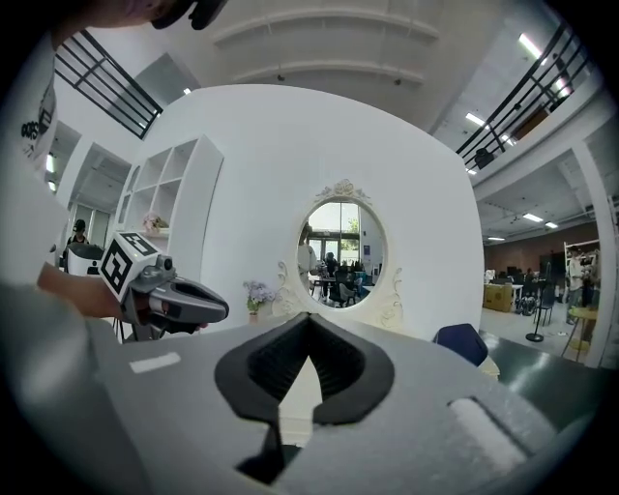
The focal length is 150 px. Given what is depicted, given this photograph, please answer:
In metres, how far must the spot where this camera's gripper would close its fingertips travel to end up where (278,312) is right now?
0.65

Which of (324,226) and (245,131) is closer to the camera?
(324,226)

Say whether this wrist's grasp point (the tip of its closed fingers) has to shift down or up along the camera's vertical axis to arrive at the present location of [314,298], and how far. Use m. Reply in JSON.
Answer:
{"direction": "down", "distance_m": 0.221}

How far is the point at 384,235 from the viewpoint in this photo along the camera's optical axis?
2.229ft

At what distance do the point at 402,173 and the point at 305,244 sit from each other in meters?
0.70

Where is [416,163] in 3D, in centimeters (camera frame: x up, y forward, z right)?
(50.0, 73.3, 67.1)

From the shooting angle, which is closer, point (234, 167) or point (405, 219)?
point (405, 219)

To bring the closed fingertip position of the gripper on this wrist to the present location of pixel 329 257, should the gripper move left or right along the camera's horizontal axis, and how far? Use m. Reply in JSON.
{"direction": "right", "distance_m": 0.106}

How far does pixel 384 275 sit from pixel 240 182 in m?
0.98

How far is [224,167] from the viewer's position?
2.848 feet

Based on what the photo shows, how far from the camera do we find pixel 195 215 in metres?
0.73

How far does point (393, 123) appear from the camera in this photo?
0.80m

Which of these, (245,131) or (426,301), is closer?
(426,301)

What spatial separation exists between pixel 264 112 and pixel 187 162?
27.66 inches

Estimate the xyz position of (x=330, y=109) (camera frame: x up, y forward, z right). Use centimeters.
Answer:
(98.0, 84.6, 15.1)

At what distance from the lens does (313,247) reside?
2.419 ft

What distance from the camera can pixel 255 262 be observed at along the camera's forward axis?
751 mm

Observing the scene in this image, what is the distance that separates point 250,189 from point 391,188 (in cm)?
80.2

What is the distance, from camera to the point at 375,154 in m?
0.75

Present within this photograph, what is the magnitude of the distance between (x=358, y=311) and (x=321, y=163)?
0.81 meters

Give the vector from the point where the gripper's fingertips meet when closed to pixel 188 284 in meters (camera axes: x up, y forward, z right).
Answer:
(-0.012, 0.078, -0.182)

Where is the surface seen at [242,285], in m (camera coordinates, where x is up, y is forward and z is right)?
(-0.234, 0.746, -0.371)

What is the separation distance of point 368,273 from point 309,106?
123.3 cm

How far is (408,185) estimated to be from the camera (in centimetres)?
71.0

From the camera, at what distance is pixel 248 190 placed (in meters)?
0.81
